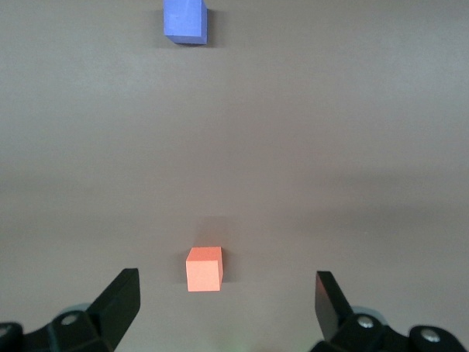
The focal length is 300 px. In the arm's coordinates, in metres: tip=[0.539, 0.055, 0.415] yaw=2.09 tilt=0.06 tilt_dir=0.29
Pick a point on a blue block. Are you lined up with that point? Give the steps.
Blue block: at (184, 11)
Where the gripper would land: (245, 160)
Gap right in the picture: about -0.091 m
Gap up in the picture: about 0.249 m
Picture right, in the arm's axes = (cos(yaw), sin(yaw)) = (cos(2.09), sin(2.09)) = (-0.496, 0.868)
Picture up, in the arm's axes = (-sin(yaw), cos(yaw)) = (-0.868, -0.496)
Move = gap right * picture right + gap up * picture up = -0.091 * (-0.496, 0.868) + 0.249 * (-0.868, -0.496) = (-0.171, -0.202) m
New position = tip + move = (0.539, 0.055) + (-0.171, -0.202) = (0.368, -0.147) m
Distance to move = sqrt((-0.171)^2 + (-0.202)^2) = 0.265 m
Lined up (within 0.02 m)? 0.265 >= 0.02, so no
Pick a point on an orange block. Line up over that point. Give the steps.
Orange block: at (204, 262)
Where the gripper would land: (245, 160)
Gap right in the picture: about -0.079 m
Gap up in the picture: about -0.184 m
Picture right, in the arm's axes = (cos(yaw), sin(yaw)) = (cos(2.09), sin(2.09)) = (-0.496, 0.868)
Picture up, in the arm's axes = (-sin(yaw), cos(yaw)) = (-0.868, -0.496)
Move = gap right * picture right + gap up * picture up = -0.079 * (-0.496, 0.868) + (-0.184) * (-0.868, -0.496) = (0.199, 0.023) m
New position = tip + move = (0.539, 0.055) + (0.199, 0.023) = (0.738, 0.078) m
Distance to move = sqrt(0.199^2 + 0.023^2) = 0.200 m
Lined up before moving (within 0.02 m)? 0.200 >= 0.02, so no
